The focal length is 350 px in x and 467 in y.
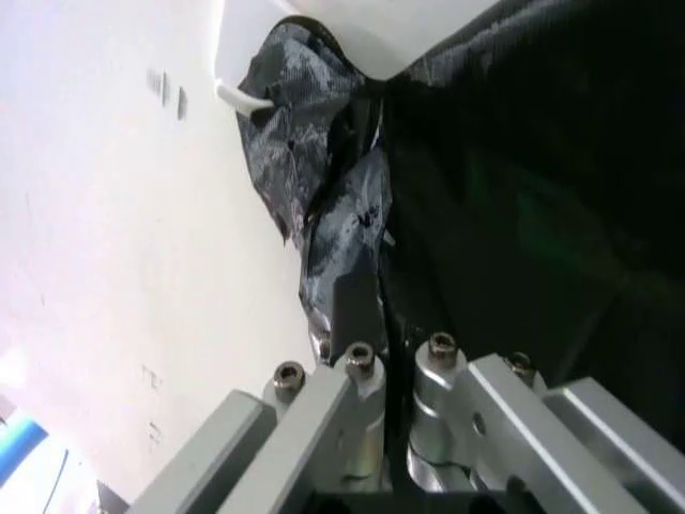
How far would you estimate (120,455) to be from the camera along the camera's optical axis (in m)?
0.58

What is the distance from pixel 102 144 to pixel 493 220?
0.918 feet

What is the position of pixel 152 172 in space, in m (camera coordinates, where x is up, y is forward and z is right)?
(0.049, 0.256, -0.137)

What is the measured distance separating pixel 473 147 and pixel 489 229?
2.6cm

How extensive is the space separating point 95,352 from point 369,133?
0.46 meters

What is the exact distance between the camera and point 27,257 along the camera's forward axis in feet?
1.30

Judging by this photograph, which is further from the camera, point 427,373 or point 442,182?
point 442,182

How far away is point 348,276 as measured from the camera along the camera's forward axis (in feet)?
0.39

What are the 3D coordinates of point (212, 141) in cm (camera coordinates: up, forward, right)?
(5.7, 22.2, -8.0)

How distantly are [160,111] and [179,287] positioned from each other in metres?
0.12

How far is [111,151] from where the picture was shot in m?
0.26

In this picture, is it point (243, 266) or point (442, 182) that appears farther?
point (243, 266)

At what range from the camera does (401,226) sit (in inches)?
5.32

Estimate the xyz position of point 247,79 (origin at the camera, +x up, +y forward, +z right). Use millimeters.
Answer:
(64, 163, -42)

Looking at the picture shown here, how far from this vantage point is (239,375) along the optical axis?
0.33 m

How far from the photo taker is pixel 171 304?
0.32 meters

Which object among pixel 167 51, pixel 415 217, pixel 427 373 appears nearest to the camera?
pixel 427 373

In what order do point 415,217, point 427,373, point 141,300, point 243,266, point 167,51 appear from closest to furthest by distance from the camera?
point 427,373 → point 415,217 → point 167,51 → point 243,266 → point 141,300

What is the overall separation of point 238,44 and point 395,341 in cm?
15.3

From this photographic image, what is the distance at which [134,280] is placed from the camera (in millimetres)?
329

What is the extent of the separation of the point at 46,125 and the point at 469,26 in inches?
12.74

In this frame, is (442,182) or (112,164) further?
(112,164)

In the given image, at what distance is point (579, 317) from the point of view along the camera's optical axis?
0.14 meters
